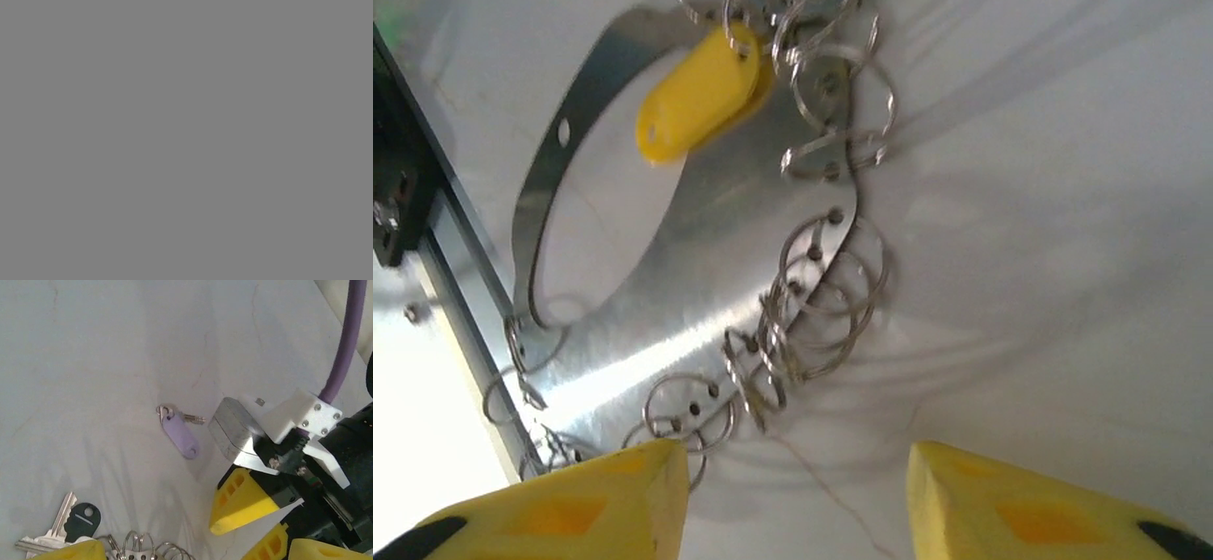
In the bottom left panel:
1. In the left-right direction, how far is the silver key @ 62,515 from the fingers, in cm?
In the left-right direction, the silver key @ 62,515 is displaced from the claw by 9 centimetres to the left.
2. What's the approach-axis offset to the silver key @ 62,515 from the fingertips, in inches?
In the gripper's forward direction, the gap from the tips to the silver key @ 62,515 measures 3 inches.
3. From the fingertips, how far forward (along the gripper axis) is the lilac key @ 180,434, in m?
To be level with the lilac key @ 180,434, the gripper must still advance 0.18 metres.
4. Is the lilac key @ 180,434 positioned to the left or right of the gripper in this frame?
To line up with the lilac key @ 180,434, the gripper must shift left.
